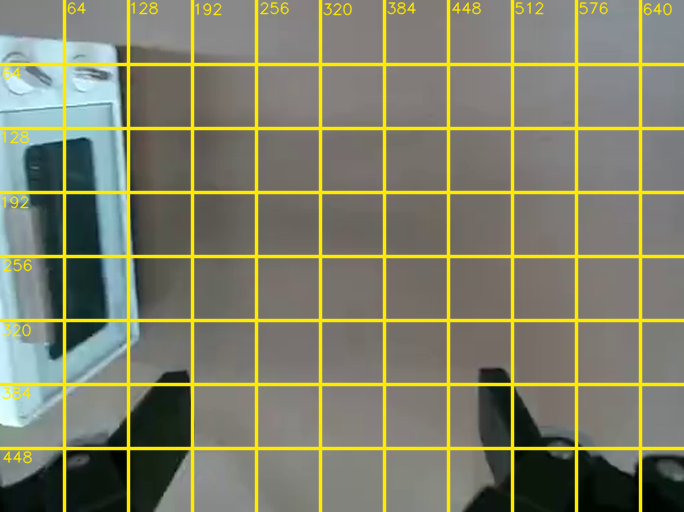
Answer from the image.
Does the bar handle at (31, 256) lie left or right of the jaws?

Left

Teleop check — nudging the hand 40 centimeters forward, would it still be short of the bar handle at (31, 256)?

Nope

